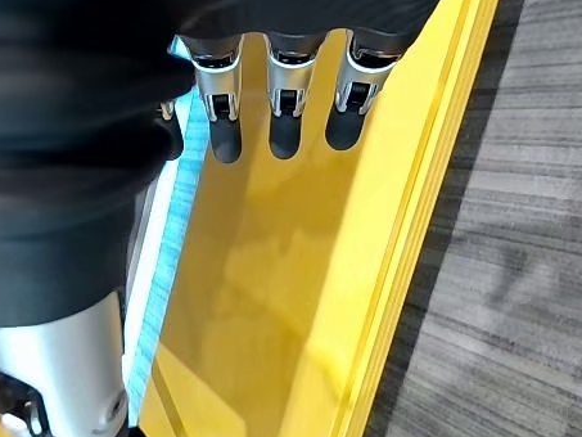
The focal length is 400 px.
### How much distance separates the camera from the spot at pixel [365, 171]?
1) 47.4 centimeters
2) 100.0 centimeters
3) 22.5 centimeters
1

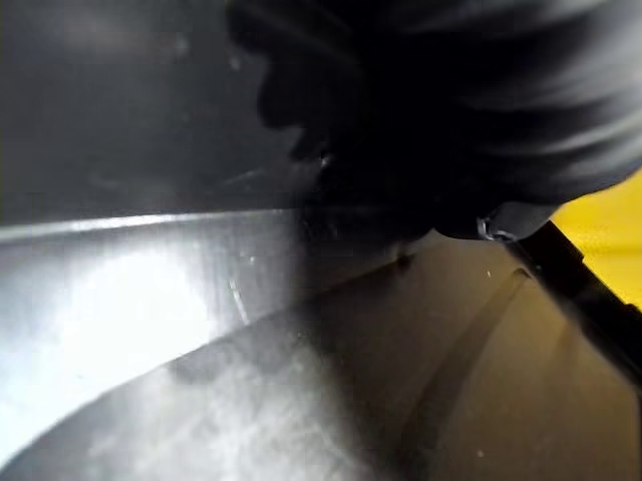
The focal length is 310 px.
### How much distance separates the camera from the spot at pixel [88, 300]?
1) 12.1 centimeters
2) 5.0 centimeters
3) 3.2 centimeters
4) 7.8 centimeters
2

